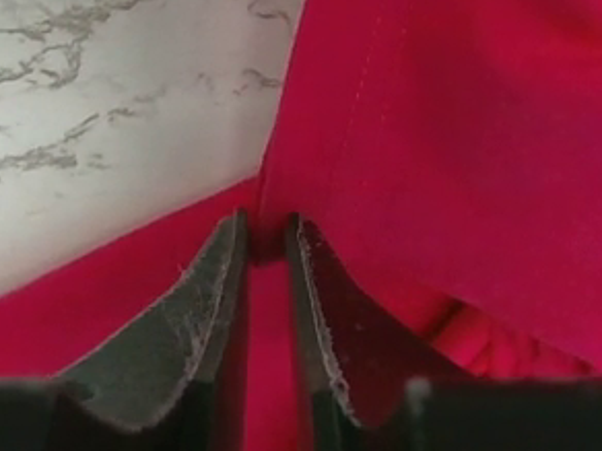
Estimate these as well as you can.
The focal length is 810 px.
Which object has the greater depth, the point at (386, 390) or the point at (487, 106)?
The point at (487, 106).
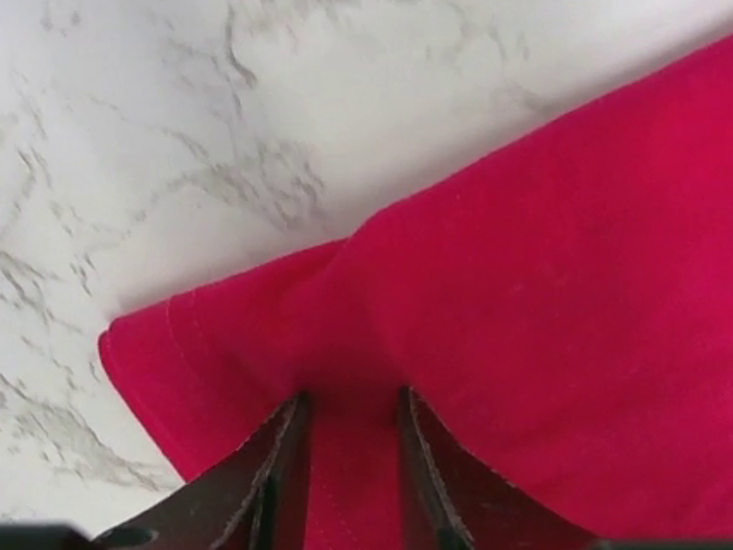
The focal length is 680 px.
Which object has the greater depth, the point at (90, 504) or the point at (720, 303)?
The point at (90, 504).
